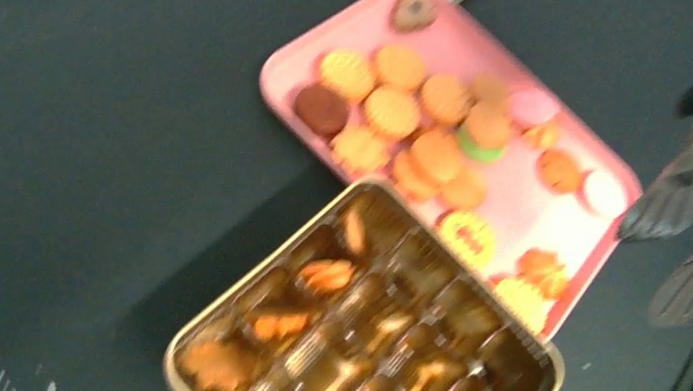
how far the point at column 329, row 149 from the point at column 643, row 119
Options: 53.1 centimeters | 81.4 centimeters | 22.5 centimeters | 34.6 centimeters
=> 34.6 centimeters
How far back from the lens is the point at column 329, row 149?
Options: 38.0 centimeters | 20.7 centimeters
=> 38.0 centimeters
Where along the depth axis is the point at column 566, row 227, counting from the camera?
Options: 22.0 centimeters | 84.9 centimeters | 43.2 centimeters
=> 43.2 centimeters
How far into the scene is the point at column 224, row 334, counting from the camera?
Options: 54.3 centimeters | 28.0 centimeters
=> 28.0 centimeters
Could you estimate how far the point at column 77, row 343 is from the camera?
Options: 42.4 centimeters | 28.2 centimeters
=> 28.2 centimeters
Need depth of the point at column 413, row 291 from the camera.
Options: 58.1 centimeters | 97.0 centimeters | 20.9 centimeters | 34.8 centimeters
=> 34.8 centimeters
From where this photo was taken, how far away is the point at column 381, row 159?
Options: 74.0 centimeters | 20.1 centimeters | 10.5 centimeters | 38.5 centimeters
=> 38.5 centimeters
From the point at column 381, row 159, how far is the point at column 224, row 334?
Options: 38.8 centimeters | 3.8 centimeters | 8.3 centimeters | 18.0 centimeters
=> 18.0 centimeters
